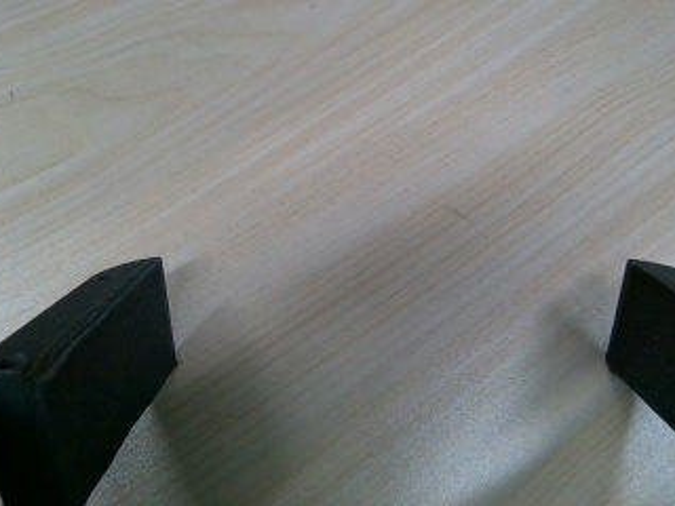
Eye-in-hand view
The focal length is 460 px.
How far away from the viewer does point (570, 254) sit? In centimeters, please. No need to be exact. 11 cm
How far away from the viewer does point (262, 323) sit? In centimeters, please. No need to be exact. 10 cm
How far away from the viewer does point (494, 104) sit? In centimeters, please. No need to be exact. 12 cm
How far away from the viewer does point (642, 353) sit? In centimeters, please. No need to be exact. 8 cm
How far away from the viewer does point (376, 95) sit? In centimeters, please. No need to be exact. 13 cm
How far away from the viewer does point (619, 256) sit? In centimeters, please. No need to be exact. 11 cm
